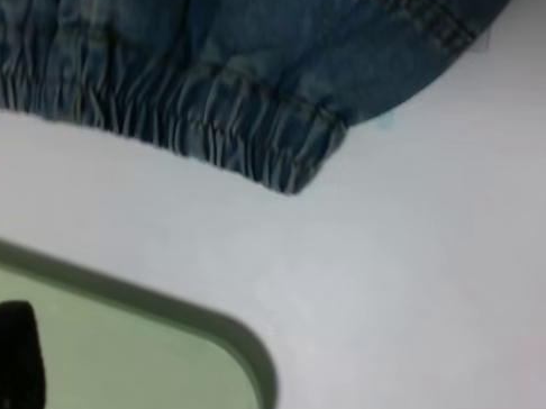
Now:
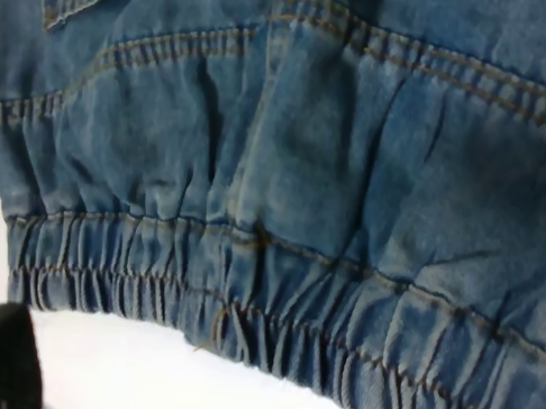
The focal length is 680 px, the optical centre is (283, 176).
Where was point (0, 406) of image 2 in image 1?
on the gripper
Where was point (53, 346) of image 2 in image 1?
out of view
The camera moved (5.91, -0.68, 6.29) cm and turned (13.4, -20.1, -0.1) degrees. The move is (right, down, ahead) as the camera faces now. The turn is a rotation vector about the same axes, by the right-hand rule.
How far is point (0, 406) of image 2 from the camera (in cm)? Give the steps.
Match in image 1: it moves with the camera, so can't triangulate
Estimated depth ≈ 11.2 cm
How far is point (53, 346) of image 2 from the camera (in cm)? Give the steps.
Match in image 1: out of view, so can't triangulate
Estimated depth ≈ 40.2 cm
